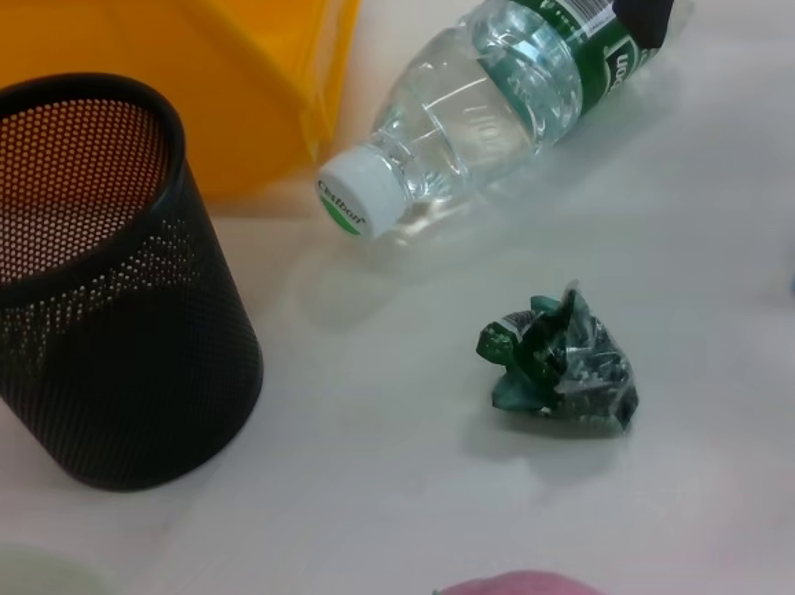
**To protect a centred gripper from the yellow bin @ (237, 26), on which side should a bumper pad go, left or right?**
Left.

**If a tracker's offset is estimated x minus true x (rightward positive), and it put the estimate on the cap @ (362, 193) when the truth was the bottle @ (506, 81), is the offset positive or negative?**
Negative.

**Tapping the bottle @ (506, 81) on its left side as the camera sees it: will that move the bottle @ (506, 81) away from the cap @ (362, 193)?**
Yes.

